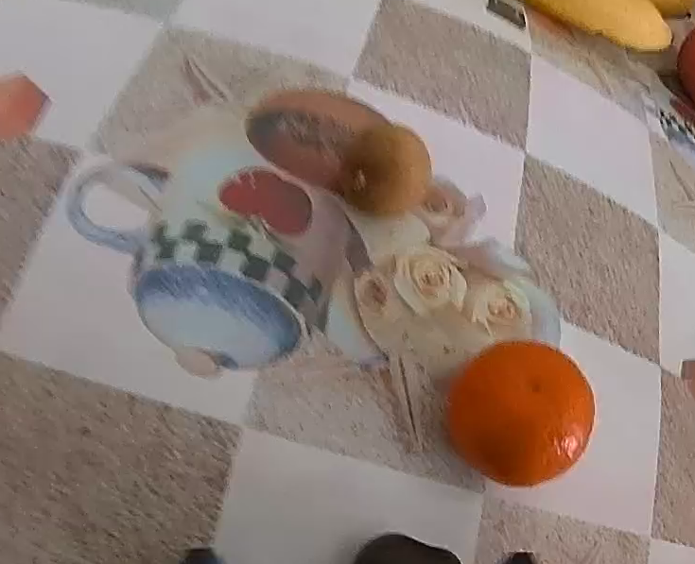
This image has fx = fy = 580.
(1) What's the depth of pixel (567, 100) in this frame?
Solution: 0.226 metres.
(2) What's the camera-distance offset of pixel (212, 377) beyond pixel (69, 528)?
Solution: 0.026 metres.
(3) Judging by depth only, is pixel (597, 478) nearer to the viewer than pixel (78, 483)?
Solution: No.
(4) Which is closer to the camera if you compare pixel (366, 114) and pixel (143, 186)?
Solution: Pixel (143, 186).
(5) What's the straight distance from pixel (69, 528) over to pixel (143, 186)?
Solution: 0.090 metres.
